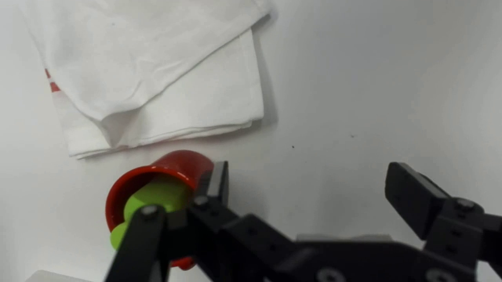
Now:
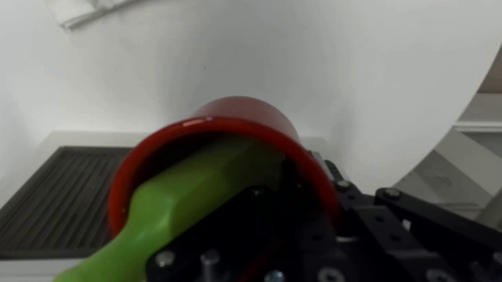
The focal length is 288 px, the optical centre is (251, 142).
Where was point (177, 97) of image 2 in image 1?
hidden
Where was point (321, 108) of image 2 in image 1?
out of view
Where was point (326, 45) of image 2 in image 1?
hidden
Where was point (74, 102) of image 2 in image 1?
[68, 241]
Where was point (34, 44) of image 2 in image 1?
[41, 169]
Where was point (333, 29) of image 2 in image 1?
hidden
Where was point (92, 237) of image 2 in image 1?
out of view
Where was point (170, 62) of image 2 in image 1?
hidden
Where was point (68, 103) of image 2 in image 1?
[60, 242]
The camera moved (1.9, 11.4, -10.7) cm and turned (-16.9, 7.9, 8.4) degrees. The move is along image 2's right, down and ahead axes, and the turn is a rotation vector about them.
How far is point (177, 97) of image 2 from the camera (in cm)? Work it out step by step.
In image 1: hidden, so can't triangulate
Depth ≈ 45.2 cm
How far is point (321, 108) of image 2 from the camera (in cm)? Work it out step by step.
In image 1: out of view, so can't triangulate
Depth ≈ 48.0 cm
